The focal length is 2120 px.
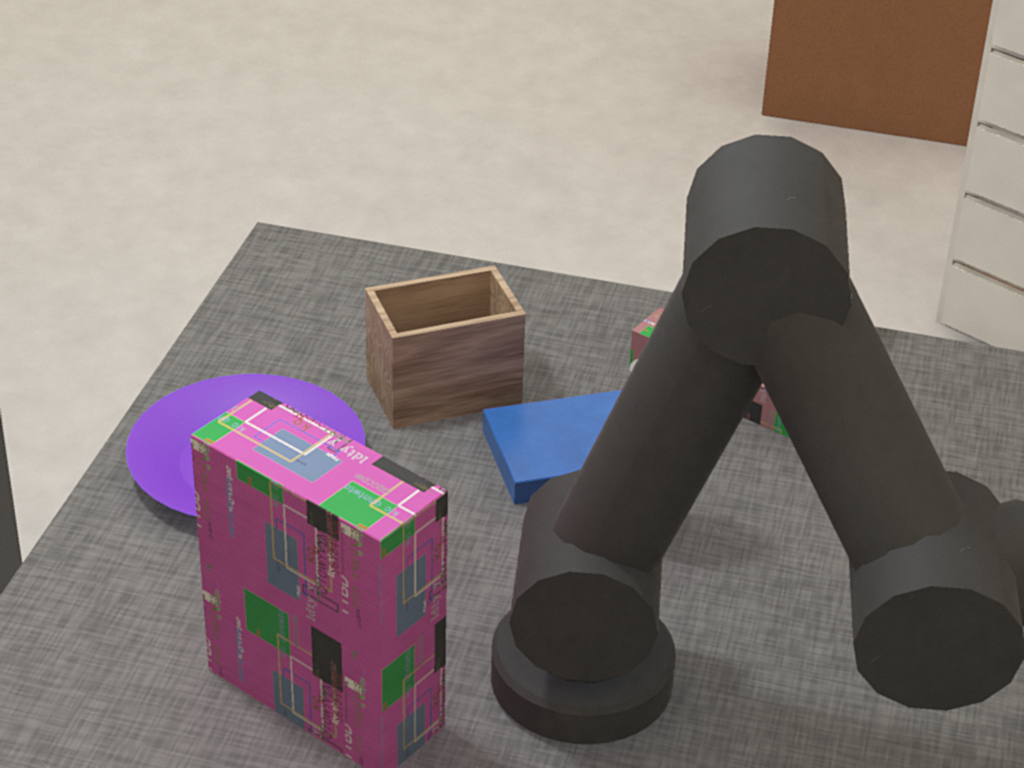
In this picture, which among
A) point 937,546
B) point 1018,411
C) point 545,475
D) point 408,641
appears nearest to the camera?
point 937,546

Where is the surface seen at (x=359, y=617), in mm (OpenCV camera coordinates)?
(-95, 145, 1317)

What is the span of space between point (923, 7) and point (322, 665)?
8.048ft

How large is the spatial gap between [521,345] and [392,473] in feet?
1.273

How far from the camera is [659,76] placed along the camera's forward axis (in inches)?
151.29

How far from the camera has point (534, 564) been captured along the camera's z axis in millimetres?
1365

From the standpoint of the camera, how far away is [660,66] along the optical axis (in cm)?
387.4

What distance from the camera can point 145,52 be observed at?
3861 millimetres

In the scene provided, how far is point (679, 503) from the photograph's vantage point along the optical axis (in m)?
1.327

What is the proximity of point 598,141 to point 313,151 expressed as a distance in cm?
48.9

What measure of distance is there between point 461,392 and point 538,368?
9.5 centimetres

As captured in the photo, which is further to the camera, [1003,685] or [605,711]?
[605,711]

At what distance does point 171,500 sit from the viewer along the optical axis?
5.195ft

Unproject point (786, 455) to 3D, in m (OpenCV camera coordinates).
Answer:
(0.217, 0.057, 1.677)

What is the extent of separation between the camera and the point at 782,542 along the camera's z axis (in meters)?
1.592

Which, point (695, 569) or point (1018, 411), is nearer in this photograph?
point (695, 569)

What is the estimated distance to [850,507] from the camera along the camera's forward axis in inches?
47.79
